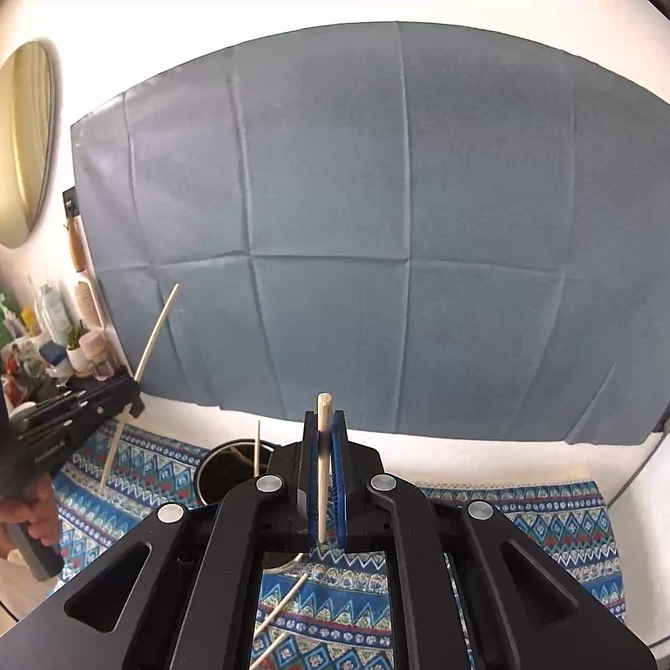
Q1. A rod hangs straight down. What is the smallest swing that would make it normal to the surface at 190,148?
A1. 89 degrees

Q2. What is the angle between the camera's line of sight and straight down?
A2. 59 degrees

